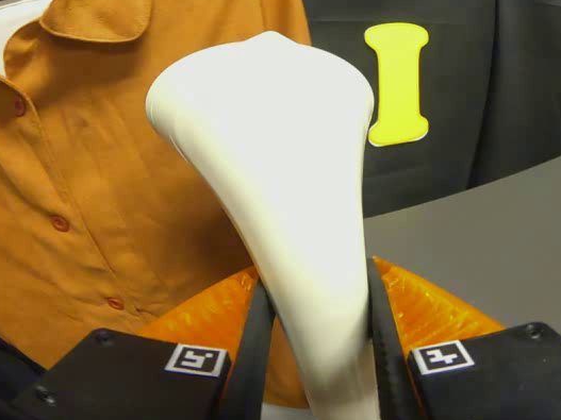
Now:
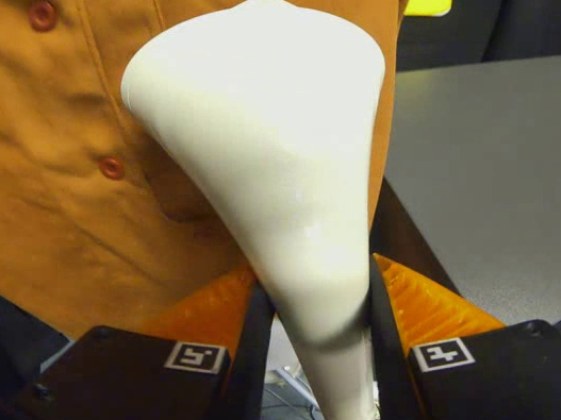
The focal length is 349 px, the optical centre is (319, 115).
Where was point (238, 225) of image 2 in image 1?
moved
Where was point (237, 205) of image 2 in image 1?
moved
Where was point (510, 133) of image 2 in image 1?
[443, 267]
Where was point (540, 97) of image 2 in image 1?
[484, 225]
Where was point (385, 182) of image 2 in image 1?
hidden
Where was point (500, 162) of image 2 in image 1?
hidden
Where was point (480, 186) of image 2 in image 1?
hidden
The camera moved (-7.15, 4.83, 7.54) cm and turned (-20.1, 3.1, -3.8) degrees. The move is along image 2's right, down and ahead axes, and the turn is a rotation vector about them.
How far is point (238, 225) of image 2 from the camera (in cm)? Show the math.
Match in image 1: it moved, so can't triangulate
Depth ≈ 11.5 cm
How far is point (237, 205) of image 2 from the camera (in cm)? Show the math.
Match in image 1: it moved, so can't triangulate
Depth ≈ 11.2 cm
